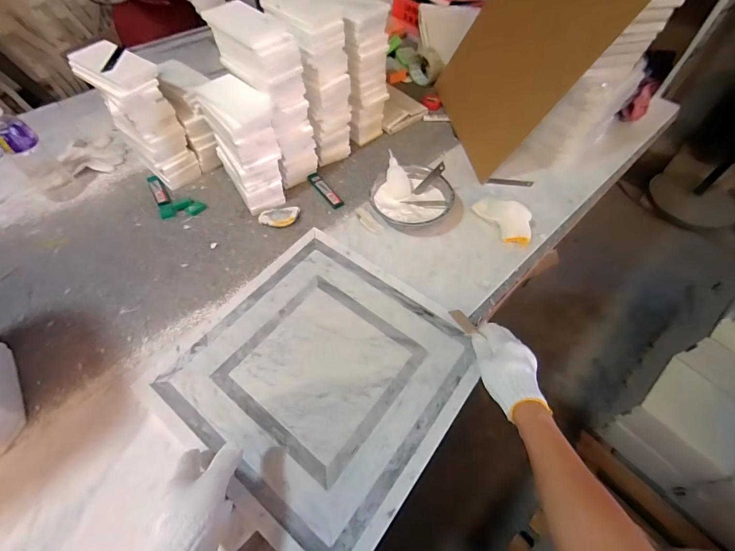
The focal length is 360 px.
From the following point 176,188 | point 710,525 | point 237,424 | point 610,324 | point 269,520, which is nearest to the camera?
point 269,520

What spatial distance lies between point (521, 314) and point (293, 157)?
1.224 m

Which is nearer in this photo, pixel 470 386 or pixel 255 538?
pixel 255 538

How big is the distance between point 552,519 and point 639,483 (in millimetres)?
1063

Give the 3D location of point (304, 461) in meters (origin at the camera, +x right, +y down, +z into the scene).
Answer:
(-0.083, 0.245, 0.479)

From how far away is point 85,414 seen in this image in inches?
20.57

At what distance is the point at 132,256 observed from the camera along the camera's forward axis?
0.703 m

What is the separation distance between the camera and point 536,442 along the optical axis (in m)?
0.409

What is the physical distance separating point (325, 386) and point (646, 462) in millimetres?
1073

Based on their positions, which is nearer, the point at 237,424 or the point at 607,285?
the point at 237,424

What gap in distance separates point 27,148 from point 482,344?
88.7 centimetres

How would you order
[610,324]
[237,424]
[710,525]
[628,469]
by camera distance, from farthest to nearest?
1. [610,324]
2. [628,469]
3. [710,525]
4. [237,424]

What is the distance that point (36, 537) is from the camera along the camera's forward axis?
1.452 feet

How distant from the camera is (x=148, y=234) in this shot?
2.410ft

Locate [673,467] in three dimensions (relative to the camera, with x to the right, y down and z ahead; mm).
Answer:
(833, 524, 991)

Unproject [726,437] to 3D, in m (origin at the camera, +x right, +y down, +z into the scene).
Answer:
(0.880, 0.398, 0.893)

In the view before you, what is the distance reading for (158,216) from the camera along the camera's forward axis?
2.508 feet

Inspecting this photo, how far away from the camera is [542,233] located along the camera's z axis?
72.5 cm

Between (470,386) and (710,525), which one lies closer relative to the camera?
(470,386)

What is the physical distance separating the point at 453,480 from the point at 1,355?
115.5 centimetres

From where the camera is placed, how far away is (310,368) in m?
0.549

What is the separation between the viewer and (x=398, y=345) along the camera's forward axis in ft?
1.889

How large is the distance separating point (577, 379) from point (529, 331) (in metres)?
0.247
